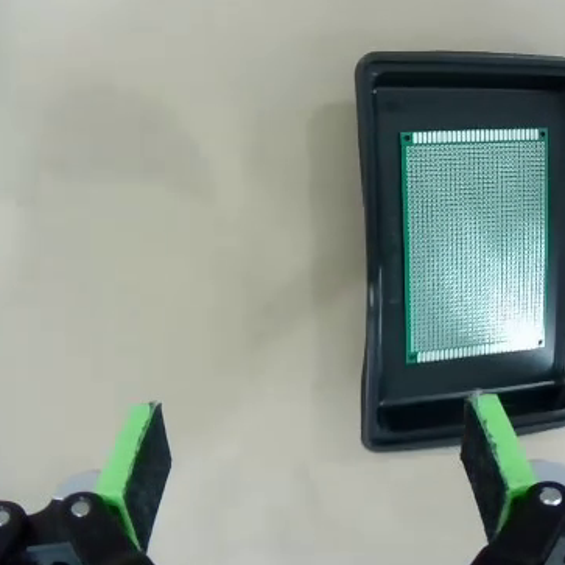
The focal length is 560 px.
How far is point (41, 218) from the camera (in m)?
0.266
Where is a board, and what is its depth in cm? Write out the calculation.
Location: (477, 246)
Endpoints: (473, 129), (479, 355)
Apparent size = sqrt((479 - 473)**2 + (355 - 129)**2) = 226 px
True size ~ 12.1 cm
Distance = focal length * true size / apparent size = 560 * 12.1 / 226 = 30.0 cm
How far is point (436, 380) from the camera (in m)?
0.294
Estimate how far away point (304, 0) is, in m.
0.258
